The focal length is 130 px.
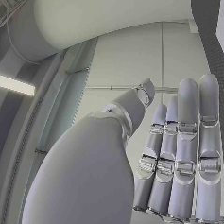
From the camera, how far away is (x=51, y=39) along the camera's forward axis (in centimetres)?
145.7

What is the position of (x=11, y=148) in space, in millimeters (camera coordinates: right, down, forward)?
(-1173, 295, 1224)

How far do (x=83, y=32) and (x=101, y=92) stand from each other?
0.600m

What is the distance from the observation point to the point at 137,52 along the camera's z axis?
138.6 centimetres

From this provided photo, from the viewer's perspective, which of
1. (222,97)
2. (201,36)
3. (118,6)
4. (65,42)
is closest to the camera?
(222,97)

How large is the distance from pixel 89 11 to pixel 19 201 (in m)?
1.752

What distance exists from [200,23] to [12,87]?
1523 millimetres

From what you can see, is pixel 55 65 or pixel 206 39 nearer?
pixel 206 39

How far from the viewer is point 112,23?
3.986ft

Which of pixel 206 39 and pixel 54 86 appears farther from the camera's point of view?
pixel 54 86

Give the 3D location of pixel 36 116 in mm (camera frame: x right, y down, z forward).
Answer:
(-922, 21, 1436)

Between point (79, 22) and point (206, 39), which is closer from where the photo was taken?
point (206, 39)

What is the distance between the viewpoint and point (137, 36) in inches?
58.86

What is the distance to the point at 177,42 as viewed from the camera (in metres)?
1.262

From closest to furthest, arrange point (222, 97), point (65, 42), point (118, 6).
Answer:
1. point (222, 97)
2. point (118, 6)
3. point (65, 42)

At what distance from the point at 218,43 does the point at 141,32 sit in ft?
4.555

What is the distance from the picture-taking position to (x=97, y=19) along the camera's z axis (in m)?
1.202

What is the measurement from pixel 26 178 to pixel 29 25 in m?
1.423

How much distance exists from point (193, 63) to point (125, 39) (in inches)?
33.18

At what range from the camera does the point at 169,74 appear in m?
1.143

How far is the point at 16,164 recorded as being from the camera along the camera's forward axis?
1223 mm

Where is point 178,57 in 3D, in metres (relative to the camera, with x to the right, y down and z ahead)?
(0.660, -0.469, 1.182)

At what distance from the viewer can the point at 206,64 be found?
1.023 metres
